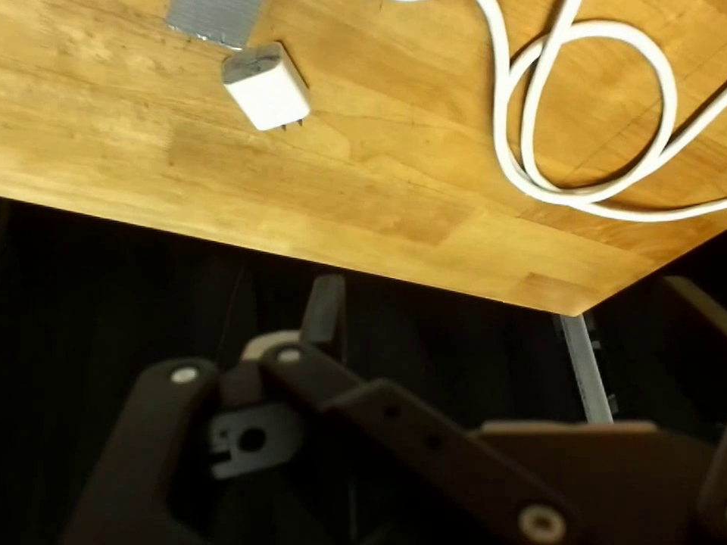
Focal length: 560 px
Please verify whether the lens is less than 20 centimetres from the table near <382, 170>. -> No
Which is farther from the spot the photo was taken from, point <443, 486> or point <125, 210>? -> point <125, 210>
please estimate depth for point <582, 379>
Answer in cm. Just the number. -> 77.0
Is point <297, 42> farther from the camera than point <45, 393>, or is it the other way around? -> point <45, 393>
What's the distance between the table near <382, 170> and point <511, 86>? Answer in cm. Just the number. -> 13.2
